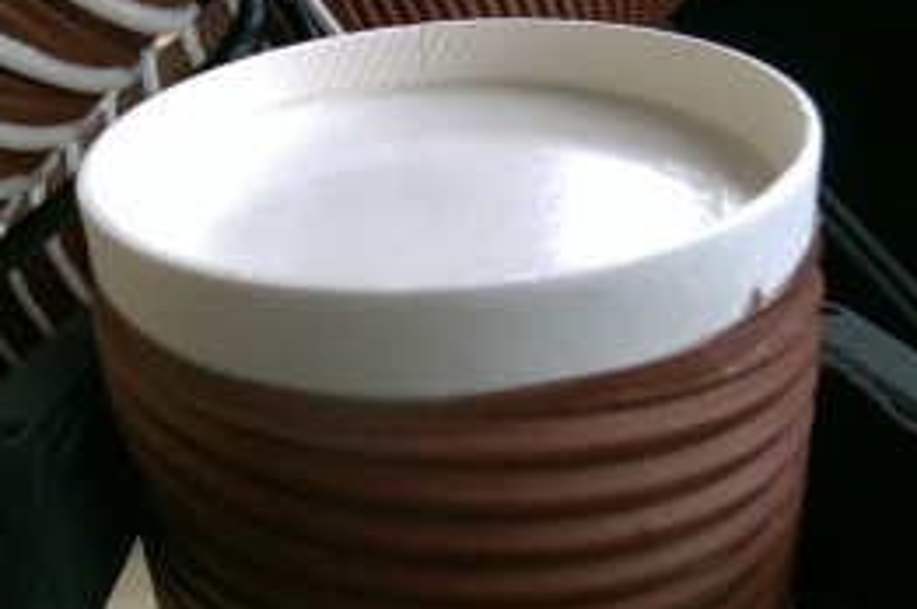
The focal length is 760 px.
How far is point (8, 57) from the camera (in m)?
0.110
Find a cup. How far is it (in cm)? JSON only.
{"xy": [323, 313], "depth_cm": 5.3}
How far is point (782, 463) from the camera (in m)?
0.066
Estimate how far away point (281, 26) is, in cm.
16.0
